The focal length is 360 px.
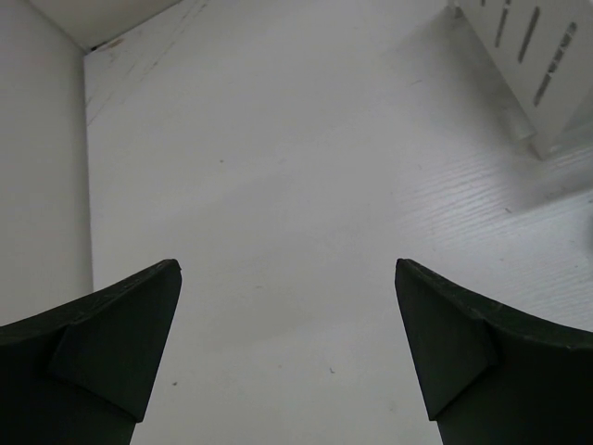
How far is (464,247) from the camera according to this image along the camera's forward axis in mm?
289

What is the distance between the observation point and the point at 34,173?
0.389m

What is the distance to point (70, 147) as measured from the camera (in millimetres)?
451

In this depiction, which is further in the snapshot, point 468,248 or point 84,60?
point 84,60

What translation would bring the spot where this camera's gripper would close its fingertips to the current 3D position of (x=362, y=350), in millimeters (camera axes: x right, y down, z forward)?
(57, 83, 142)

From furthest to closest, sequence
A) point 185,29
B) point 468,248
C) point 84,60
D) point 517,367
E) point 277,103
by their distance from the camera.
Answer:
1. point 84,60
2. point 185,29
3. point 277,103
4. point 468,248
5. point 517,367

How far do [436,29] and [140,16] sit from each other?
1.347ft

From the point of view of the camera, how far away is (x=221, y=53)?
43.6cm

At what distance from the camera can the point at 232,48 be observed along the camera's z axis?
0.433 metres

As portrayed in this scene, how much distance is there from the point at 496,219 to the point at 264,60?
0.971 feet

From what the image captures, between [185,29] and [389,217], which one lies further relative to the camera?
[185,29]

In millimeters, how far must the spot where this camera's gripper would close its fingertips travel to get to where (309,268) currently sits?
178

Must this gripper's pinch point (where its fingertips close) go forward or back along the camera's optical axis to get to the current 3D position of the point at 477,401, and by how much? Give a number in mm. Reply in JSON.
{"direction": "back", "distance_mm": 68}

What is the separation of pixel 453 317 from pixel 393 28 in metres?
0.361

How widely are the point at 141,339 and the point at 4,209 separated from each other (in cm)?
32.9

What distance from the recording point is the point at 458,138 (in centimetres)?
31.5

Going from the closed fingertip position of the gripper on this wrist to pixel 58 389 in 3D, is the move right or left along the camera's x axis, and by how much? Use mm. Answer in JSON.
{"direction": "left", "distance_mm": 46}

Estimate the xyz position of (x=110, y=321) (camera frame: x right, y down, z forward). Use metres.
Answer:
(-0.051, 0.025, 0.098)

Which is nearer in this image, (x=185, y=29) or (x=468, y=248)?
(x=468, y=248)

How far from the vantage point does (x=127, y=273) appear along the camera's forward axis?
0.390 m

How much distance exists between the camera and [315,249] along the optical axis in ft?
1.078

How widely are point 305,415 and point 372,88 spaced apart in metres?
0.304

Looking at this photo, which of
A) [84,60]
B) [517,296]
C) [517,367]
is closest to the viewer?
[517,367]

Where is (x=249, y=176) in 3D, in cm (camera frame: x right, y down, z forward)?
(-5.1, -5.2, 37.3)

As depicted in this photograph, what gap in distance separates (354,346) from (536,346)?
246 mm

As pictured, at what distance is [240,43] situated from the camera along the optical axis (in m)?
0.431

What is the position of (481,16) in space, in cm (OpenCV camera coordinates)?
(15.3, -17.8, 30.1)
